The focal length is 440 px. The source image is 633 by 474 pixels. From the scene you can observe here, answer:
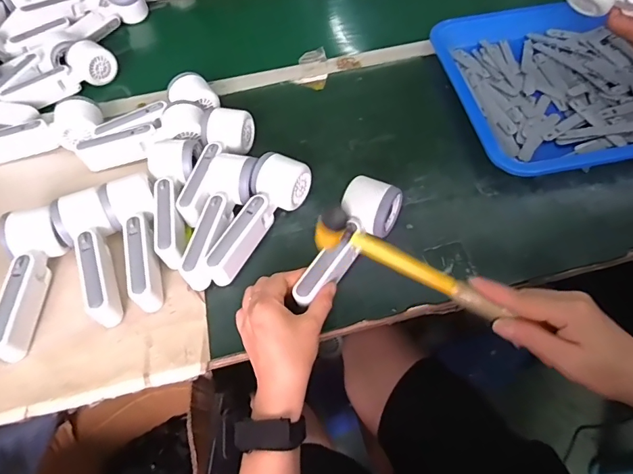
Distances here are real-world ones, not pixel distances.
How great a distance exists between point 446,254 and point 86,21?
729mm

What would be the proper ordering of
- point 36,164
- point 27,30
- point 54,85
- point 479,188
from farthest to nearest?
point 27,30, point 54,85, point 36,164, point 479,188

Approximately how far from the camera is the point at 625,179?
51.4 cm

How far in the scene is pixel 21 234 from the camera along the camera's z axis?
1.576ft

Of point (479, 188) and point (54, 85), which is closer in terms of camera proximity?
point (479, 188)

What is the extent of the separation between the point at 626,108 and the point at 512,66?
6.31 inches

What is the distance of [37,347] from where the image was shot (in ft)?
1.509

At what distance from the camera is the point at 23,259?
1.539ft

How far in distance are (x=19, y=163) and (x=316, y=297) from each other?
18.69 inches

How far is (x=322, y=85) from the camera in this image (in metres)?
0.659

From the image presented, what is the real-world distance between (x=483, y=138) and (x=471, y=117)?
3.9 centimetres

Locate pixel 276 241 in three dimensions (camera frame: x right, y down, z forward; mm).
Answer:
(-47, 5, 512)

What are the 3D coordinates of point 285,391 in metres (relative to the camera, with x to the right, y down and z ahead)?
(-0.026, 0.131, 0.374)

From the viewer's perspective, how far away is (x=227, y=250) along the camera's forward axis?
1.525ft

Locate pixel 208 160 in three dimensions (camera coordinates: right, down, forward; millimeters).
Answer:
(-130, -93, 531)

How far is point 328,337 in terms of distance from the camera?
0.446 m

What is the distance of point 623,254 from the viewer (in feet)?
1.520

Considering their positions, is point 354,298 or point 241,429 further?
point 354,298

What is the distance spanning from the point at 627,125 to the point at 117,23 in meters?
0.827

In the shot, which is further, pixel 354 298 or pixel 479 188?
pixel 479 188

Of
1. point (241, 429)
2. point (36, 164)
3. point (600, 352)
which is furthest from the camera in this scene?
point (36, 164)

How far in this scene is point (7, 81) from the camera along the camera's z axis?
686 mm

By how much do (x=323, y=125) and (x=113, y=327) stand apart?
369 millimetres
